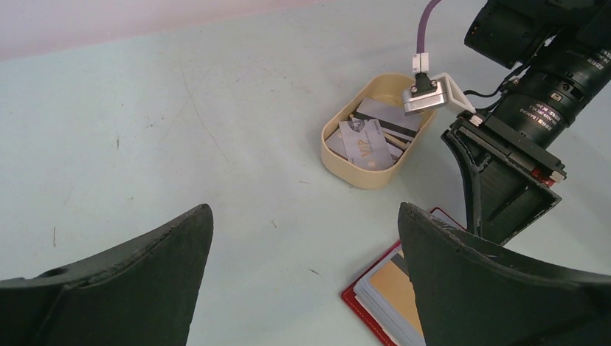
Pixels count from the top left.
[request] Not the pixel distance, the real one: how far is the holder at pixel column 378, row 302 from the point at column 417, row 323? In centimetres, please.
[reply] 3.7cm.
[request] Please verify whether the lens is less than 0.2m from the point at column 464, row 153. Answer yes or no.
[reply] No.
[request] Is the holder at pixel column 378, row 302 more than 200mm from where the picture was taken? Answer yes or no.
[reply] Yes.
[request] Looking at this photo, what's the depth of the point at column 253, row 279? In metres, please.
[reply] 0.322m.
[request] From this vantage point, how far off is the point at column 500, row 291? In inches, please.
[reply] 2.8in.
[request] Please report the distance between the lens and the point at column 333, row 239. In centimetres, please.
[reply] 34.9cm.
